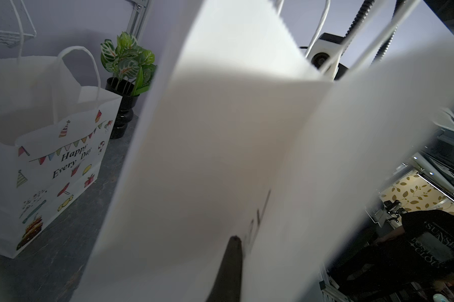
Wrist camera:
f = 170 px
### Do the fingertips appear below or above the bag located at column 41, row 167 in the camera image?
Below.

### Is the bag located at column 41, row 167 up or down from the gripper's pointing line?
Down.

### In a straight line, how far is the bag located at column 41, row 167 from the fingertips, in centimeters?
Roughly 33.7 cm.

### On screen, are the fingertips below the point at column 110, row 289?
No.

